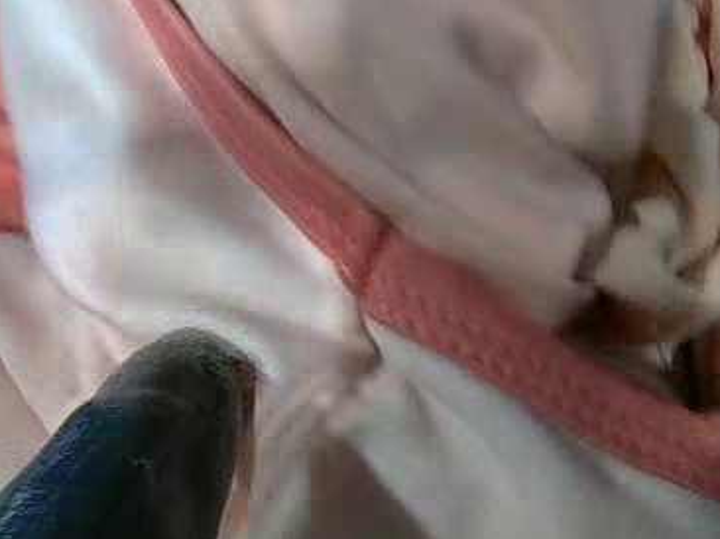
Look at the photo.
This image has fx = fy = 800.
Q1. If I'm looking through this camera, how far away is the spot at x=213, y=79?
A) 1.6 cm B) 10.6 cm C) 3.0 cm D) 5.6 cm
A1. B

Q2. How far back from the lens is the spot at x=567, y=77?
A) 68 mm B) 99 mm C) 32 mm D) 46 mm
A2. B

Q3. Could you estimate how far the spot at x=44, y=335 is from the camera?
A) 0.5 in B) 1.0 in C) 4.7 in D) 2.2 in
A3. C

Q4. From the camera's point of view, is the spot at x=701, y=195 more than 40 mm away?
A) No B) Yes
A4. B

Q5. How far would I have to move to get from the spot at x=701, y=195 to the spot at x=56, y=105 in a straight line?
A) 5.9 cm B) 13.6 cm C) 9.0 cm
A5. C

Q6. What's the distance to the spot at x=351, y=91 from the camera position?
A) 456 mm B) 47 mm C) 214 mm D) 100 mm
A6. D

